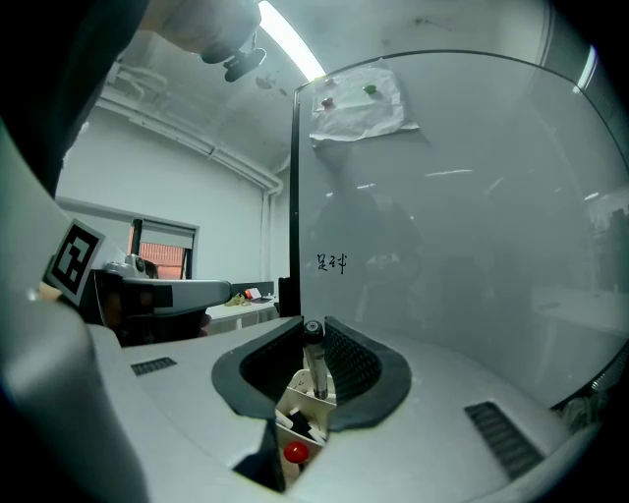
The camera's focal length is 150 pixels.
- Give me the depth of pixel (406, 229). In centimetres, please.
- 18.1 centimetres.
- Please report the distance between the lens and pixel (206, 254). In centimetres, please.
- 180.7 centimetres.
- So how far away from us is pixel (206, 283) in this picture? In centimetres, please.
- 11.9 centimetres.
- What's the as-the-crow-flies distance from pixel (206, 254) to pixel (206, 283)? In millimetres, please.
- 2193 millimetres.
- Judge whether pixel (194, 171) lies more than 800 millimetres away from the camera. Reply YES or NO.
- YES.
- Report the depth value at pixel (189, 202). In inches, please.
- 64.6 inches.
